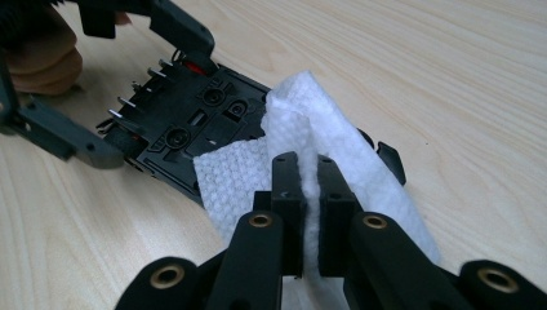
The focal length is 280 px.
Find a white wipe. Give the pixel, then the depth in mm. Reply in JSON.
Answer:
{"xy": [303, 149], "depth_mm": 94}

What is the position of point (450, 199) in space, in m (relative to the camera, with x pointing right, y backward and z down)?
(0.087, -0.136, 0.022)

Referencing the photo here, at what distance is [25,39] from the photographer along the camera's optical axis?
0.159 meters

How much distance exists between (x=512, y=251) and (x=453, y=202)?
0.094 feet

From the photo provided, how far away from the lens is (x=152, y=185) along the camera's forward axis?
15.8 centimetres

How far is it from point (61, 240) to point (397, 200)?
163 millimetres

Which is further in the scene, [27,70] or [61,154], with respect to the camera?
[27,70]

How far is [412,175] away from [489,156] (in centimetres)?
4.3

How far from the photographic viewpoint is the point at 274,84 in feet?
0.641

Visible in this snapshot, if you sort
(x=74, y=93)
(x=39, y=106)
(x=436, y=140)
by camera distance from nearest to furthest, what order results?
(x=39, y=106) → (x=436, y=140) → (x=74, y=93)

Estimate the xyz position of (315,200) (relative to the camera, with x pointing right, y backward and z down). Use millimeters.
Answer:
(12, -81, 13)

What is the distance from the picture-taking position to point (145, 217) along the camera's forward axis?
5.79 inches

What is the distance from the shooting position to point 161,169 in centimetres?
13.7

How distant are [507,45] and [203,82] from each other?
8.18 inches

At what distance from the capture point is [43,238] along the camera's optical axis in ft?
0.481

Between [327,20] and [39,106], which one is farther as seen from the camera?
[327,20]

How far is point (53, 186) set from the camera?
165 mm

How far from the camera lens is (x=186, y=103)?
155 millimetres
